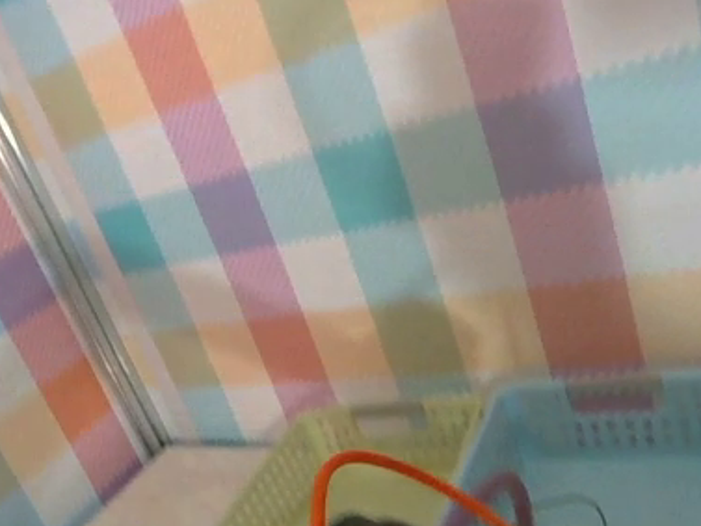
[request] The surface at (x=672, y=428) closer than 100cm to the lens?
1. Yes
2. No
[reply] 1
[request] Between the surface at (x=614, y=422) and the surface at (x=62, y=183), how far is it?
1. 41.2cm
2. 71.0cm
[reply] 2
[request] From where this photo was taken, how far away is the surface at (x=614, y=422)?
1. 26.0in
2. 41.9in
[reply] 1
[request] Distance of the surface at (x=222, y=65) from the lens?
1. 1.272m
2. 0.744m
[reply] 2
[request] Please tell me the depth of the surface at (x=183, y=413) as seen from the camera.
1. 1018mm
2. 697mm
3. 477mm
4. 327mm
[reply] 1
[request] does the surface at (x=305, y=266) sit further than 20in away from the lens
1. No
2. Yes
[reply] 2
